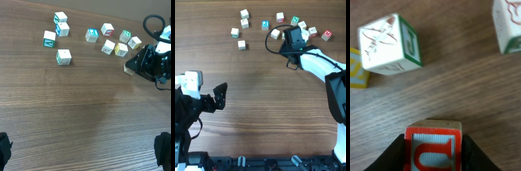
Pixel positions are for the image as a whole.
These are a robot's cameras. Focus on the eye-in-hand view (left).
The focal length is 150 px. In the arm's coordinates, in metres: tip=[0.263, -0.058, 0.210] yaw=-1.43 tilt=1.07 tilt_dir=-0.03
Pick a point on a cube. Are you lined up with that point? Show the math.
Cube: at (127, 71)
Where the gripper would land, going straight down: (45, 170)
Offset right in the picture ≈ 0.206 m
Offset up in the picture ≈ 0.278 m
Picture right, in the arm's axes = (cos(yaw), sin(yaw)) = (cos(-1.43), sin(-1.43)) = (0.140, -0.990)
Picture up, in the arm's axes = (-sin(yaw), cos(yaw)) = (0.990, 0.140)
Move = offset right × picture right + offset up × picture up = 0.206 × (0.140, -0.990) + 0.278 × (0.990, 0.140) = (0.304, -0.165) m
Goal = tip + move = (0.263, -0.058) + (0.304, -0.165) = (0.567, -0.223) m
Distance to move = √(0.304² + (-0.165)²) = 0.346 m
Lined up (within 0.02 m)? 0.346 ≥ 0.02, so no
